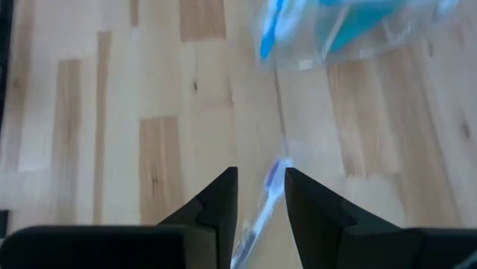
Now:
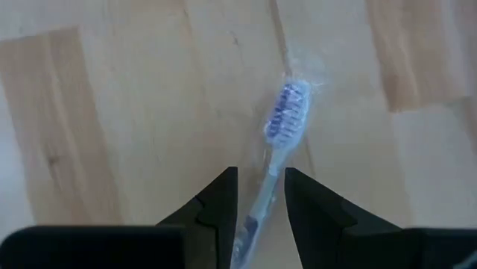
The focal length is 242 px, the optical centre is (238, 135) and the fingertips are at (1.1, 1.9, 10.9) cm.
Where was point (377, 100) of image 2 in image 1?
[338, 170]
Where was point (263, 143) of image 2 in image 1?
[262, 191]
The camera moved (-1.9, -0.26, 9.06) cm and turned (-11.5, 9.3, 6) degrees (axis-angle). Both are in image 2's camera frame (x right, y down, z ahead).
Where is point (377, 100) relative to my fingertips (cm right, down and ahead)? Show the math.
In image 1: (338, 170)
Lens distortion: small
Without the rotation = (338, 170) rotated by (11.5, -9.3, -6) degrees = (295, 113)
Disparity in x = 295 − 377 = -82 px
Pixels from centre = 295 − 238 = 57 px
Depth = (focal length × move right − pixels from centre × move ahead) ÷ disparity = (242 × (-1.9) − 57 × 9.06) ÷ (-82) = (-459.8 − 516.42) ÷ (-82) = -976.22 ÷ (-82) = 11.9 cm
Right of the camera = (x − centre x) × depth ÷ focal length = (377 − 238) × 11.9 ÷ 242 = 6.8 cm
Down from the camera = (y − centre y) × depth ÷ focal length = (100 − 135) × 11.9 ÷ 242 = -1.7 cm
From the fingertips = (right, down, depth) − fingertips = (6.8, -1.7, 11.9) − (1.1, 1.9, 10.9) = (5.7, -3.6, 1.0) cm
If I closed now, would that point be between the fingertips? no
